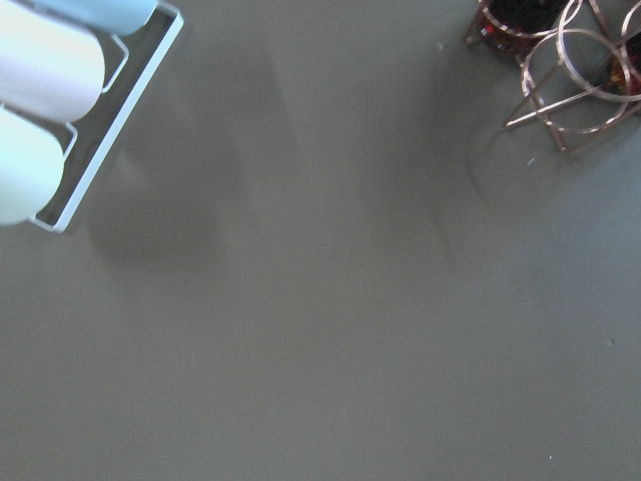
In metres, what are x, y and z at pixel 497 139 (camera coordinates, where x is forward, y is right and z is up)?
(0.415, 0.157, 0.092)

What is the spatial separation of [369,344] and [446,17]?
306mm

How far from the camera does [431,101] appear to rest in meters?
0.421

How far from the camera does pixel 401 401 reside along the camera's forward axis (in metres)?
0.388

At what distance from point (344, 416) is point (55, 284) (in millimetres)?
273

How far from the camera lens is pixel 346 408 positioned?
0.388 meters

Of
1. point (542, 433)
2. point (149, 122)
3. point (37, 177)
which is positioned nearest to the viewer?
point (37, 177)

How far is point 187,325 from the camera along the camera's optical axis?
39.8 cm

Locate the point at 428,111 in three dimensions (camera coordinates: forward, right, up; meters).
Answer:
(0.419, 0.096, 0.118)

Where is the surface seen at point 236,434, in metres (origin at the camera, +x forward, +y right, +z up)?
(0.386, -0.070, -0.159)

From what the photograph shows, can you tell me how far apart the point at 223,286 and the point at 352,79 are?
218 mm

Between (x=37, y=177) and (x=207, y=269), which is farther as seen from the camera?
(x=207, y=269)

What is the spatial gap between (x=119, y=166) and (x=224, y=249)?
12.2cm

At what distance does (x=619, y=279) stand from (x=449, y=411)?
0.608 feet

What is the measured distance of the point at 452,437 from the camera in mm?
384

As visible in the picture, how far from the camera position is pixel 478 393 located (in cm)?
38.8

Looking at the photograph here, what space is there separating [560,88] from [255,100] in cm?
27.5

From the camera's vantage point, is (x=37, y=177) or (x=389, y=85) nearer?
(x=37, y=177)

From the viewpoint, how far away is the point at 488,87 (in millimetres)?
421

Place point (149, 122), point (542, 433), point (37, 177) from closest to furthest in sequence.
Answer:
point (37, 177), point (542, 433), point (149, 122)

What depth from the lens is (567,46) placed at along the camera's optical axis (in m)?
0.423

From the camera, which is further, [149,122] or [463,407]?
[149,122]

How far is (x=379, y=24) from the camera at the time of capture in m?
0.431
